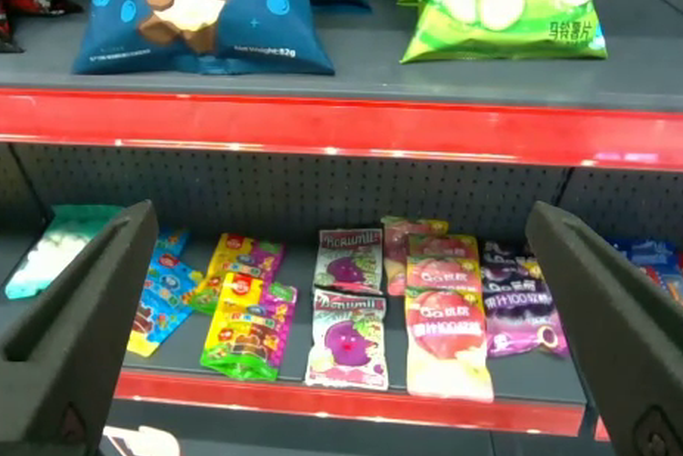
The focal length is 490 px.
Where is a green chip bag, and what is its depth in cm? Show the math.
Pixel: (505, 11)
Opposite edges: (421, 13), (594, 9)
Apparent size = √((594 − 421)² + (13 − 9)²) = 173 px
Physical size ≈ 13.9 cm
Depth = focal length × physical size ÷ apparent size = 490 × 13.9 ÷ 173 = 39.4 cm
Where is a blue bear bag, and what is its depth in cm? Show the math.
Pixel: (196, 18)
Opposite edges: (90, 19), (311, 19)
Apparent size = 311 − 90 = 221 px
Physical size ≈ 17.2 cm
Depth = focal length × physical size ÷ apparent size = 490 × 17.2 ÷ 221 = 38.1 cm
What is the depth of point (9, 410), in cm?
7.2
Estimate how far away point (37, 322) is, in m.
0.089
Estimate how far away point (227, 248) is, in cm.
84.4
